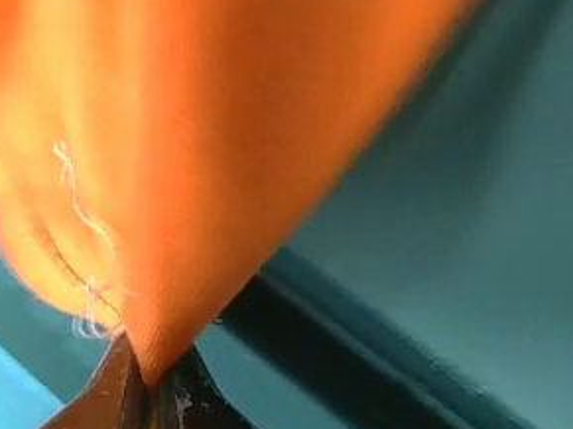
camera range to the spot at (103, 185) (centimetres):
14.5
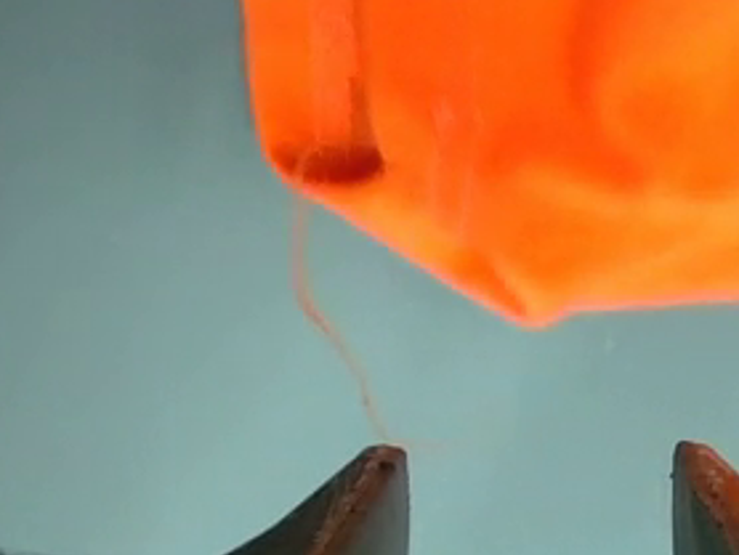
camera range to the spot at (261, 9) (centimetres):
17.2
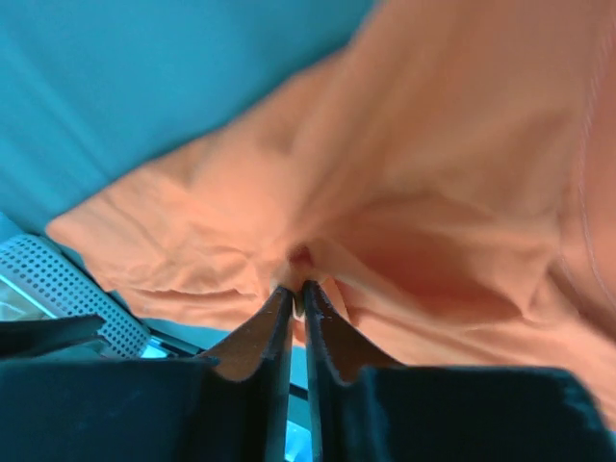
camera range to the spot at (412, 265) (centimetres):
15.6
